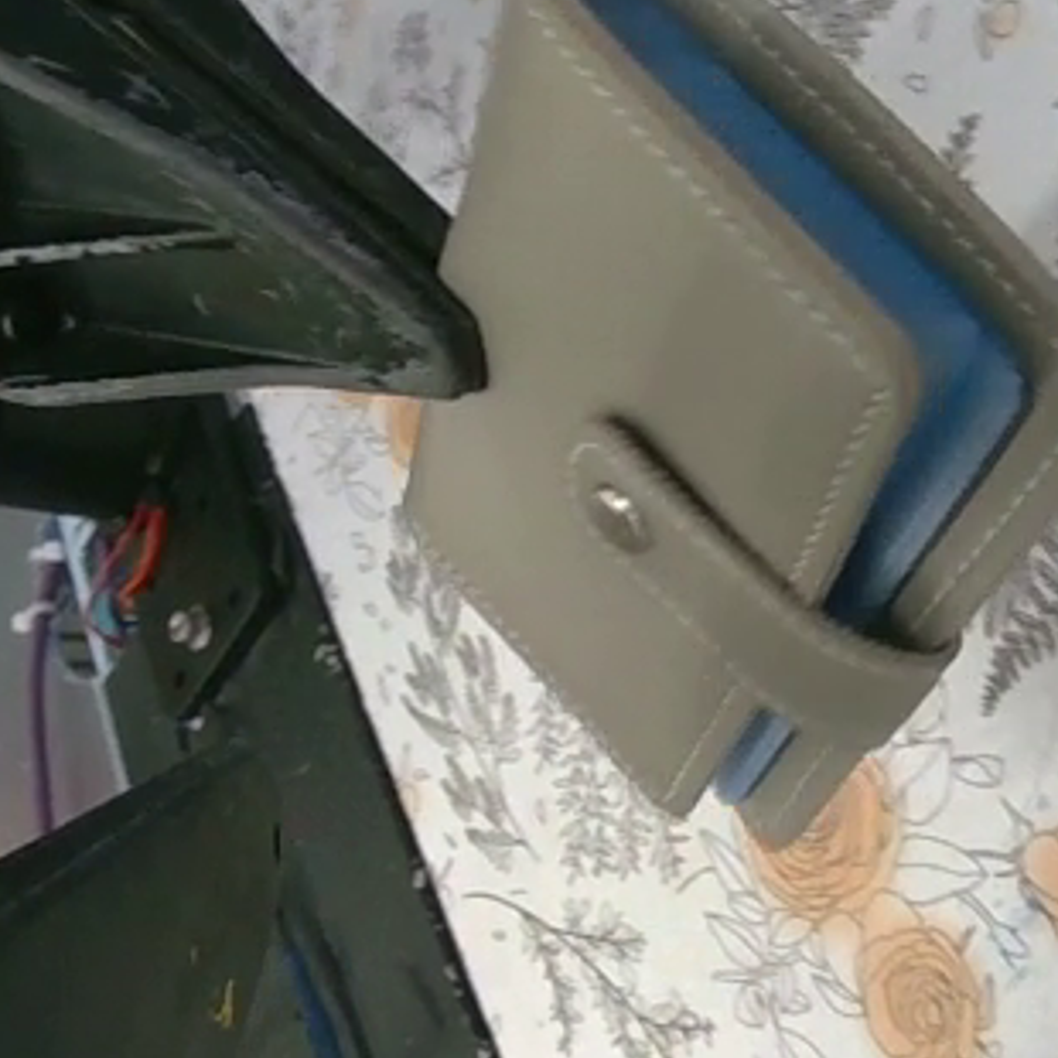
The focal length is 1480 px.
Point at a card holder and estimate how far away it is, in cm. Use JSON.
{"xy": [786, 428], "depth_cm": 15.7}
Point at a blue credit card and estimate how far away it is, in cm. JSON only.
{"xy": [967, 414], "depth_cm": 15.2}
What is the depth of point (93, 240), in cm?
20.1
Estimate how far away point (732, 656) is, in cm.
18.2
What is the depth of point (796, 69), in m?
0.152
